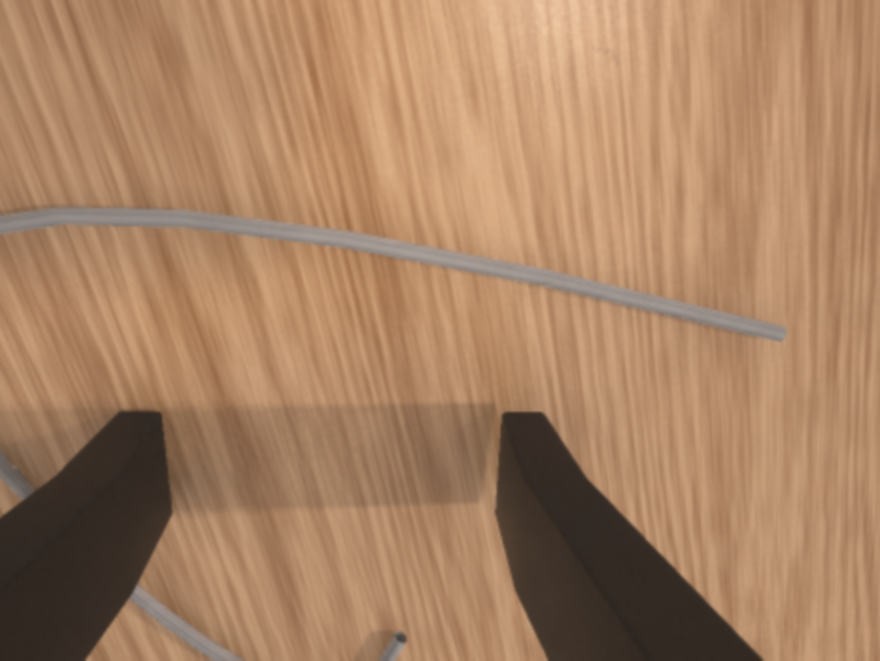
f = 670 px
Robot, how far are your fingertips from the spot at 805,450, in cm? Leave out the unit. 10.0
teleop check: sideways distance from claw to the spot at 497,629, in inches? 1.4 to the right
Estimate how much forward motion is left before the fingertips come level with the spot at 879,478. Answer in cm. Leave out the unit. 0.8
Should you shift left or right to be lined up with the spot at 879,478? right
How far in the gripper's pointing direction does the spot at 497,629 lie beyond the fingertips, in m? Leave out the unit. 0.006
